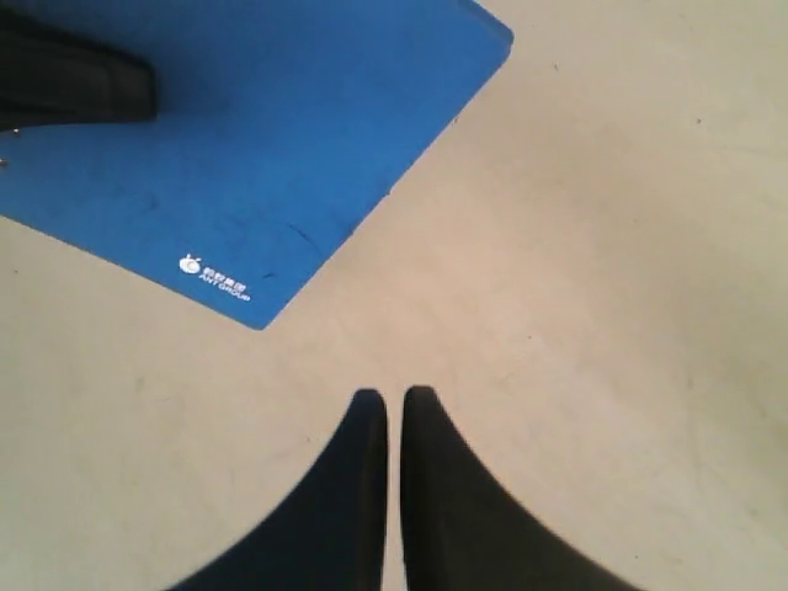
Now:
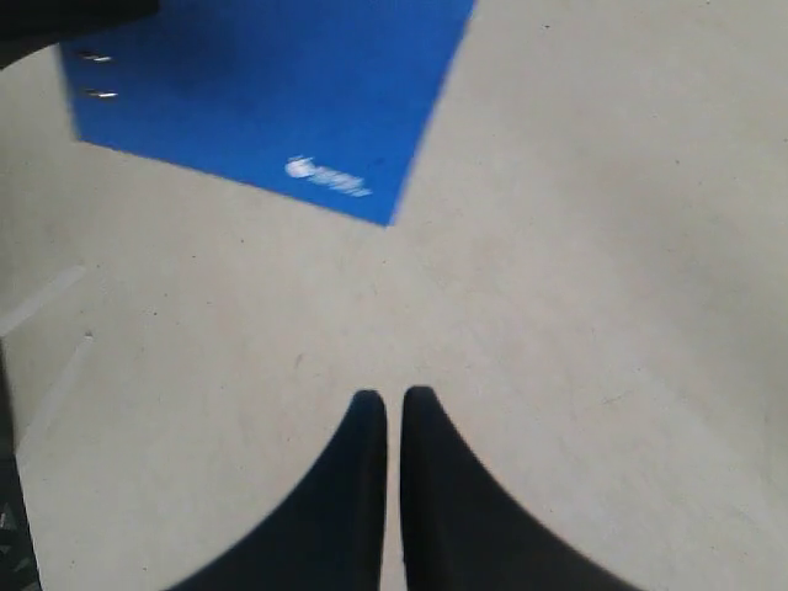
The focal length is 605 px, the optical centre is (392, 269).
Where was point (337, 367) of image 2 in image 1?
[180, 380]
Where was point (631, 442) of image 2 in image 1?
[525, 425]
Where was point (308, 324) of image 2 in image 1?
[144, 331]
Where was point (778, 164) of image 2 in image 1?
[677, 44]
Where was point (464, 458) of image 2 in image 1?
on the gripper
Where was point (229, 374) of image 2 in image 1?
[58, 406]
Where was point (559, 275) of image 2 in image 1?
[428, 225]
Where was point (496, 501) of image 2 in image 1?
on the gripper
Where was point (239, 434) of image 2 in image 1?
[73, 479]
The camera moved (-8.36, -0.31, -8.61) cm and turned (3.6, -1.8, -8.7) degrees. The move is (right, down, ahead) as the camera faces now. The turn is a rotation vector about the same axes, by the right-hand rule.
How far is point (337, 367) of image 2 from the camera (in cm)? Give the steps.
In image 1: (180, 380)
Lens distortion: small
Without the rotation = (180, 380) rotated by (-3.6, 1.8, 8.7) degrees = (182, 386)
Parallax in x = 182 − 337 = -155 px
Pixels from centre = 182 − 392 = -210 px
Depth = (focal length × move right − pixels from centre × move ahead) ÷ parallax = (605 × (-8.36) − (-210) × (-8.61)) ÷ (-155) = (-5057.8 − 1808.1) ÷ (-155) = -6865.9 ÷ (-155) = 44.3 cm
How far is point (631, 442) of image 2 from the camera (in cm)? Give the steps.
In image 1: (525, 425)
Lens distortion: small
Without the rotation = (525, 425) rotated by (-3.6, 1.8, 8.7) degrees = (519, 488)
Parallax in x = 519 − 631 = -112 px
Pixels from centre = 519 − 392 = 127 px
Depth = (focal length × move right − pixels from centre × move ahead) ÷ parallax = (605 × (-8.36) − 127 × (-8.61)) ÷ (-112) = (-5057.8 − (-1093.47)) ÷ (-112) = -3964.33 ÷ (-112) = 35.4 cm
